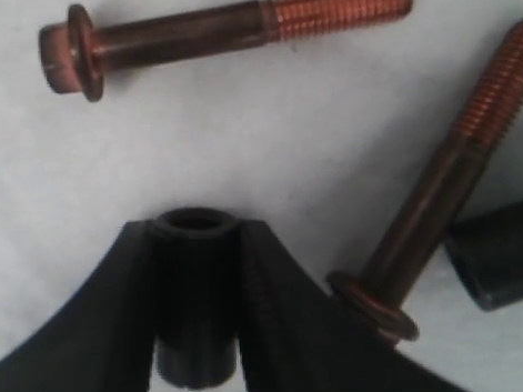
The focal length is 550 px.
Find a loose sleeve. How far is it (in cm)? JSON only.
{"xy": [500, 254], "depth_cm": 10.5}
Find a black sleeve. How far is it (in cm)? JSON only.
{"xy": [194, 319], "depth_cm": 10.5}
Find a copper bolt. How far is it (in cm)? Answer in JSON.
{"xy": [439, 200], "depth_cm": 11.0}
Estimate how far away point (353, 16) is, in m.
0.107
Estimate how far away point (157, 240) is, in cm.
10.6
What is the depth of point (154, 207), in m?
0.126
